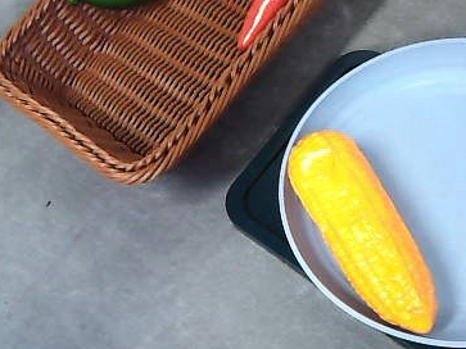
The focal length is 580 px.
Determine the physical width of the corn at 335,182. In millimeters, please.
Just about 42 millimeters.
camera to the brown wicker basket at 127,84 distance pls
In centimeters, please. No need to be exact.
47 centimeters or so.
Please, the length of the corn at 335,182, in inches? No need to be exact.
5 inches.
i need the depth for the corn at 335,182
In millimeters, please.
The camera is 336 millimeters from the corn at 335,182.
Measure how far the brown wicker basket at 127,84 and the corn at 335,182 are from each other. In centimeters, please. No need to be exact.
Close to 21 centimeters.
